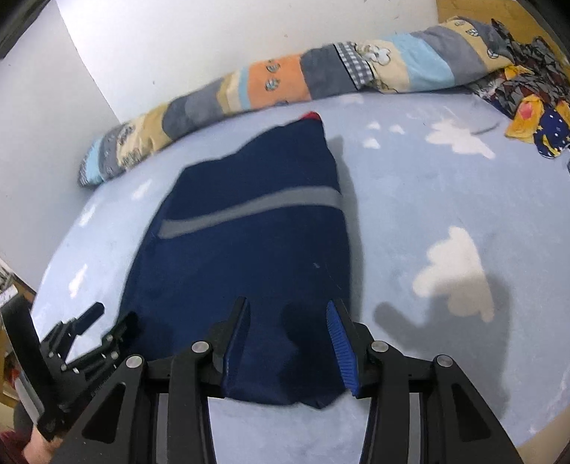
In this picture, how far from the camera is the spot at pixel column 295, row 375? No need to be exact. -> 13 centimeters
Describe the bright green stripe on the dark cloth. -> The stripe running across the dark cloth is grey, not bright green.
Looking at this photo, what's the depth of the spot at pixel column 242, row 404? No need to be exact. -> 15 centimeters
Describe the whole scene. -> A dark navy cloth with a lighter band is spread out on a pale blue surface patterned with white shapes. A long, multicoloured patchwork cushion runs along the far edge by a white wall. Black gripper fingers reach in from the bottom of the view, and more patterned fabric lies in the upper right corner.
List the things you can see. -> I can see a dark navy cloth, a pale blue sheet with white shapes, a long patchwork cushion, some patterned fabric, a white wall and black gripper parts.
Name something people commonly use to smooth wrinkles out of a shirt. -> A clothes iron.
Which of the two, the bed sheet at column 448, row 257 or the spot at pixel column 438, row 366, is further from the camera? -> the bed sheet at column 448, row 257
